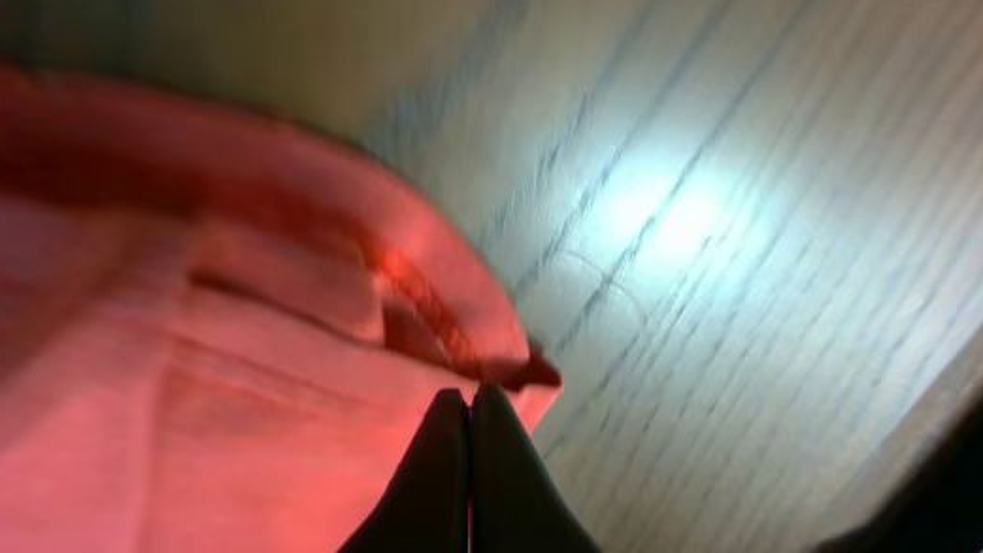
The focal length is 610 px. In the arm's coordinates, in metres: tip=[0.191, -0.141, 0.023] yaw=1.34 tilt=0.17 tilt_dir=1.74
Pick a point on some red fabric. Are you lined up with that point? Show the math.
Red fabric: at (185, 308)
Where the gripper would land: (441, 314)
Offset right in the image ≈ -0.049 m
Offset up in the image ≈ 0.007 m
Image right, in the arm's axes = (cos(yaw), sin(yaw)) = (cos(1.34), sin(1.34)) = (0.229, 0.973)
Image up, in the arm's axes = (-sin(yaw), cos(yaw)) = (-0.973, 0.229)
Move = offset right · image right + offset up · image up = -0.049 · (0.229, 0.973) + 0.007 · (-0.973, 0.229) = (-0.018, -0.046) m
Target = tip + move = (0.191, -0.141) + (-0.018, -0.046) = (0.173, -0.187) m
Length of the move = √((-0.018)² + (-0.046)²) = 0.049 m
Lined up (within 0.02 m)? 0.049 ≥ 0.02, so no
